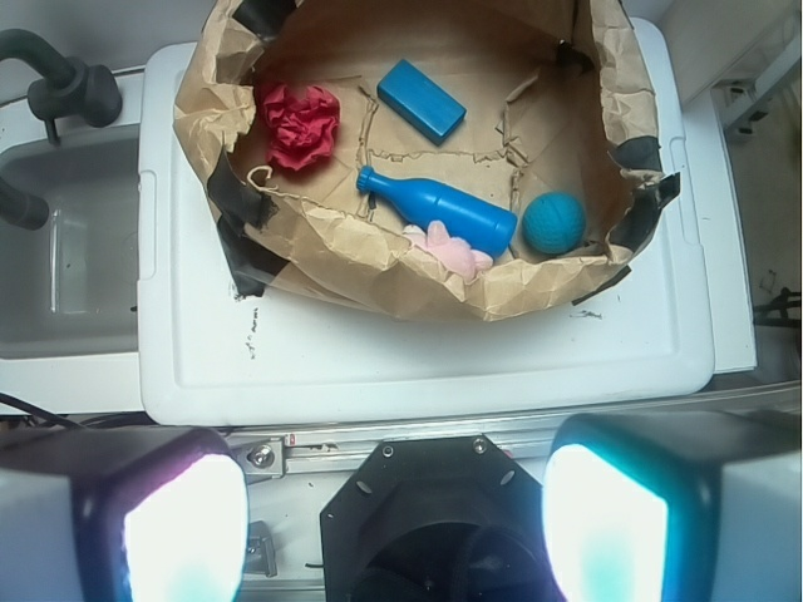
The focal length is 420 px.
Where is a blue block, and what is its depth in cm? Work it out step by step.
Location: (422, 99)
Endpoints: (387, 74), (454, 129)
Size in the image = sqrt((454 - 387)^2 + (129 - 74)^2) = 87 px
Physical size ≈ 6.5 cm
Distance = focal length * physical size / size in the image = 420 * 6.5 / 87 = 31.4 cm
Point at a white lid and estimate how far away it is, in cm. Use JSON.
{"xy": [414, 364], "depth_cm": 29.4}
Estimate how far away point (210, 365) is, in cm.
29.6
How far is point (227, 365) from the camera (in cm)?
29.6
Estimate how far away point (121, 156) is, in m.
0.33
